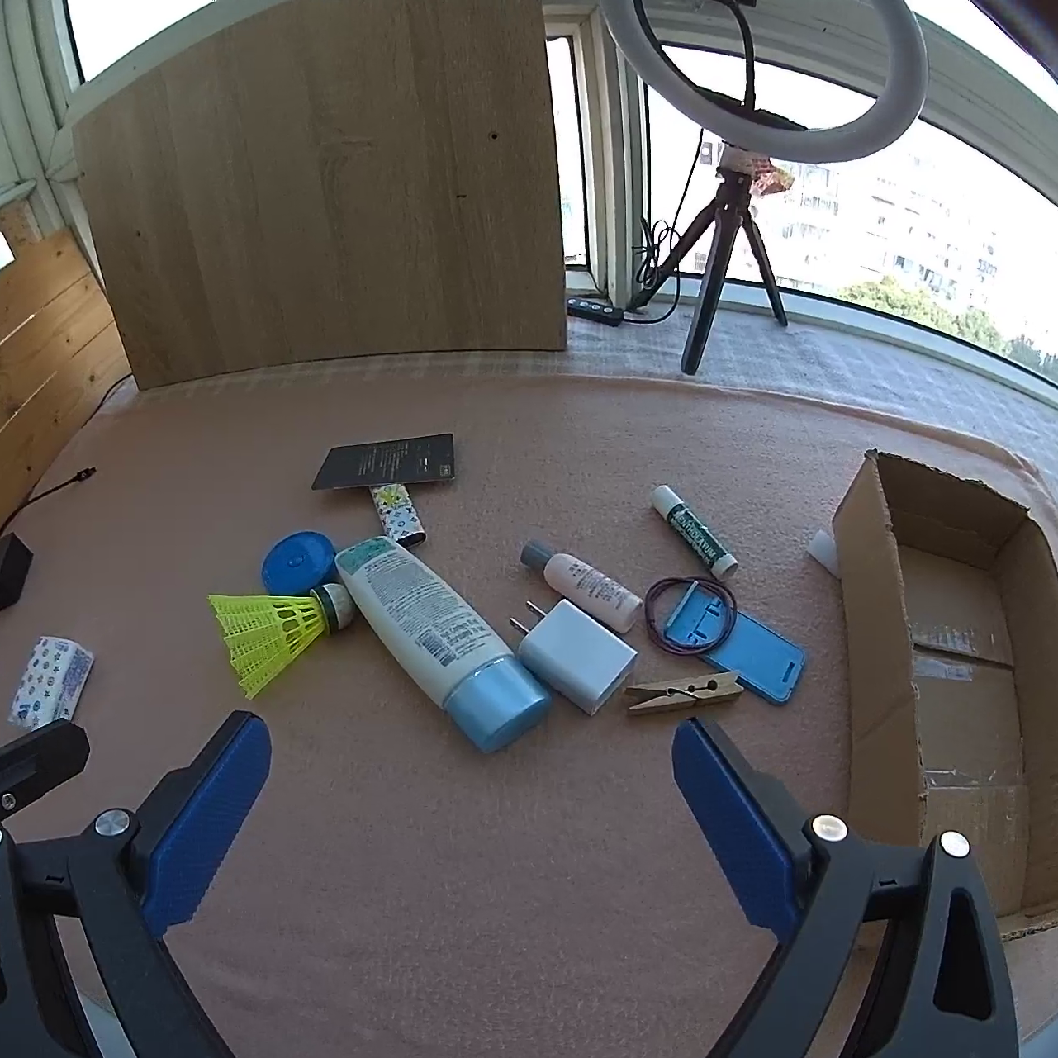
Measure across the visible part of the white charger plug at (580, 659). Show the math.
Real size ≈ 5.1 cm
Endpoints: (533, 625), (620, 688)
Size in the image = sqrt((620 - 533)^2 + (688 - 625)^2) = 107 px
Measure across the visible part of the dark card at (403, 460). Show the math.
Real size ≈ 9.7 cm
Endpoints: (320, 468), (455, 456)
Size in the image = sqrt((455 - 320)^2 + (468 - 456)^2) = 136 px
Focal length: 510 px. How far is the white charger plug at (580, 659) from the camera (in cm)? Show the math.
Distance = focal length * real size / size in the image = 510 * 5.1 / 107 = 24.3 cm
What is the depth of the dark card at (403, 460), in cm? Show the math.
Distance = focal length * real size / size in the image = 510 * 9.7 / 136 = 36.4 cm
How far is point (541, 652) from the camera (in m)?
0.23
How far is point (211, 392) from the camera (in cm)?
49.4
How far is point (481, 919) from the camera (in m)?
0.18
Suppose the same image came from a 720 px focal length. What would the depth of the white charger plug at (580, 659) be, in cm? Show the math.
Distance = focal length * real size / size in the image = 720 * 5.1 / 107 = 34.3 cm
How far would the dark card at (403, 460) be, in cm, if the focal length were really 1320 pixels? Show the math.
Distance = focal length * real size / size in the image = 1320 * 9.7 / 136 = 94.1 cm
